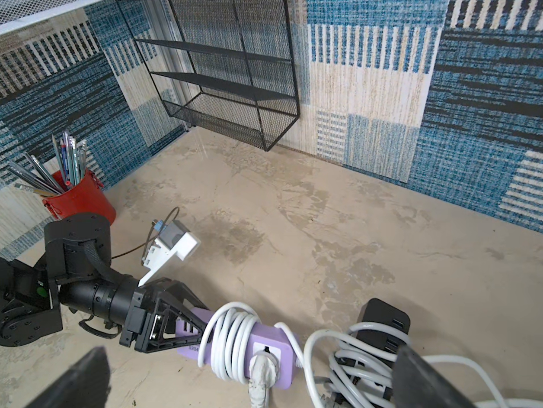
> If x-coordinates increased from the right edge toward the left edge, would the purple power strip at 269,338 have a higher x-coordinate than the black power strip at 376,312?
yes
> Seen from the reverse side of a transparent slide of this photo, which side of the purple power strip at 269,338 is the black power strip at 376,312 on: left or right?
left
